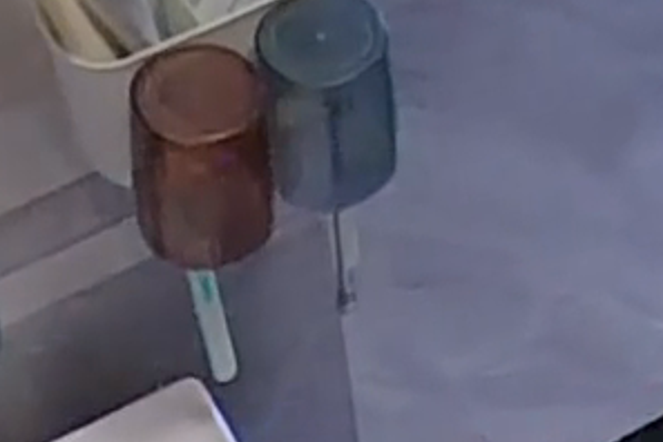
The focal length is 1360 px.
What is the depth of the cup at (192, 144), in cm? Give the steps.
Edges: (188, 44), (212, 271)
Real size ≈ 9.7 cm
Apparent size = √((212 - 188)² + (271 - 44)²) = 228 px
Distance = focal length × real size / apparent size = 1360 × 9.7 / 228 = 57.9 cm
